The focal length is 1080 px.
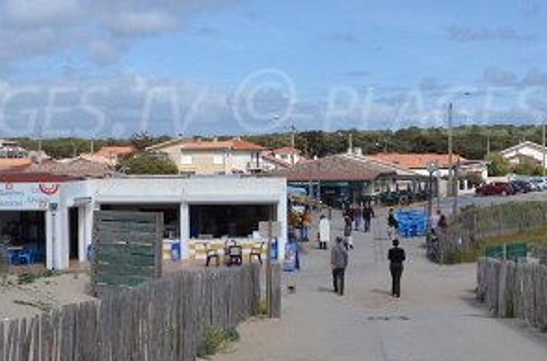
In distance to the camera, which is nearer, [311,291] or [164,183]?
[311,291]

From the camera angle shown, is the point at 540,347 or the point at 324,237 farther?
the point at 324,237

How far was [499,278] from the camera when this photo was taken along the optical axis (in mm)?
25693

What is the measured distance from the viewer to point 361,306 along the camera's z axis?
92.1ft

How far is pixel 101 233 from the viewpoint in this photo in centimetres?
2356

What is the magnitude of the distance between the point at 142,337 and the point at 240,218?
1452 inches

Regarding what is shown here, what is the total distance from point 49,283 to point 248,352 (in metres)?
10.6

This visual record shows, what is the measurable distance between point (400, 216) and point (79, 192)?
76.2 feet

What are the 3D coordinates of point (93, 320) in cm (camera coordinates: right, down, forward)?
(-172, 135, 1046)

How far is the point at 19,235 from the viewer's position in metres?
43.7

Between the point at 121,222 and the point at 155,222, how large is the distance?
35.1 inches

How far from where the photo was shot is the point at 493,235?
47.9 metres

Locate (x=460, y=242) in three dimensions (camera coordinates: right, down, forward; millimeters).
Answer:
(7874, 2626, 45114)

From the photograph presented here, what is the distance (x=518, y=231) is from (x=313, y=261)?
10438mm

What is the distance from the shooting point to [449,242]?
44853mm

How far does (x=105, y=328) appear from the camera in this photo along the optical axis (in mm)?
10920

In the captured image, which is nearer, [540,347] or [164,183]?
[540,347]

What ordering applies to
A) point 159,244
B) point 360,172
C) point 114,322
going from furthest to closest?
1. point 360,172
2. point 159,244
3. point 114,322

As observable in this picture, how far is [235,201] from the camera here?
1762 inches

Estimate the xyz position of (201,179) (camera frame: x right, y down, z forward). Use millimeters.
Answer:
(-2955, -43, 44688)

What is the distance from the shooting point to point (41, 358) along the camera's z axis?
882 cm

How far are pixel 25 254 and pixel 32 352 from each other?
1229 inches

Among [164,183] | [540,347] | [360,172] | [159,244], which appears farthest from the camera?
[360,172]
